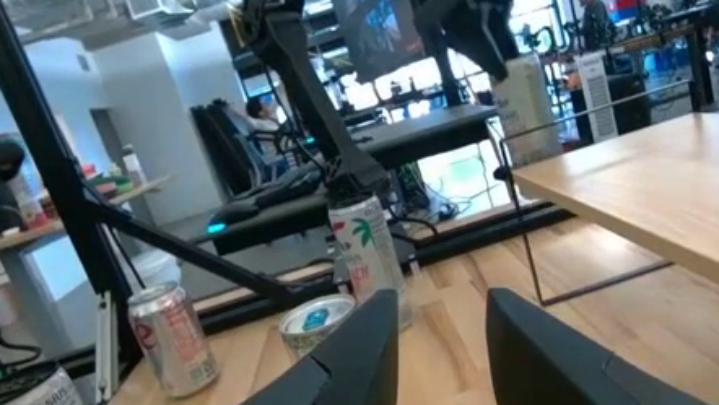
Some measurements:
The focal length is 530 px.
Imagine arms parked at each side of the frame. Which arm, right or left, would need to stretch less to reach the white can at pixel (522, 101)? right
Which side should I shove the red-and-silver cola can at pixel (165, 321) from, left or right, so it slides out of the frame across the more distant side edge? left
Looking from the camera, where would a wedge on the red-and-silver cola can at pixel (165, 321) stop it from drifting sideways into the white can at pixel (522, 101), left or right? right
